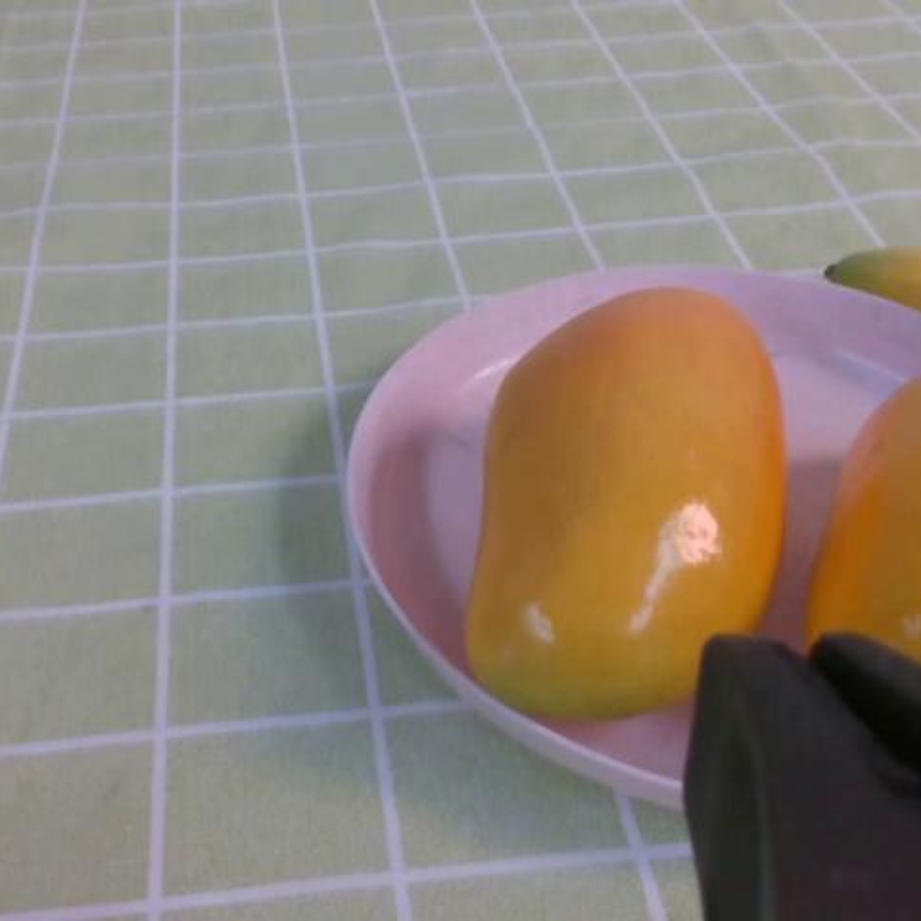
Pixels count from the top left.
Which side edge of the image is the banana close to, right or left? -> Right.
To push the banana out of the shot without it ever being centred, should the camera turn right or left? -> Left.
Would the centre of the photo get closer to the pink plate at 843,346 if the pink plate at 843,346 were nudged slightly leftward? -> Yes.
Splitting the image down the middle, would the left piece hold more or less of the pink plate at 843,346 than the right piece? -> Less.
